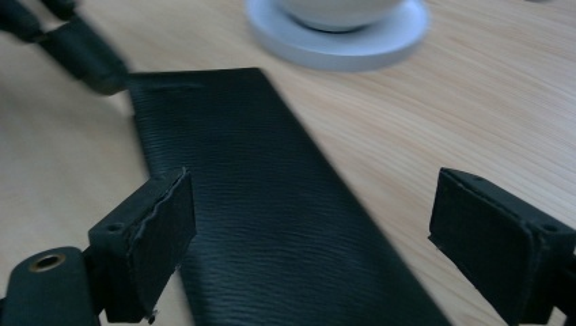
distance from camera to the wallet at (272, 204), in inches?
5.9
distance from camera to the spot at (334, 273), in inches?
5.2
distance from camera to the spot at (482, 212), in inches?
2.7
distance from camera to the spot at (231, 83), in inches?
7.8
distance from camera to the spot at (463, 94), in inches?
8.8
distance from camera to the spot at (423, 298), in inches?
5.1
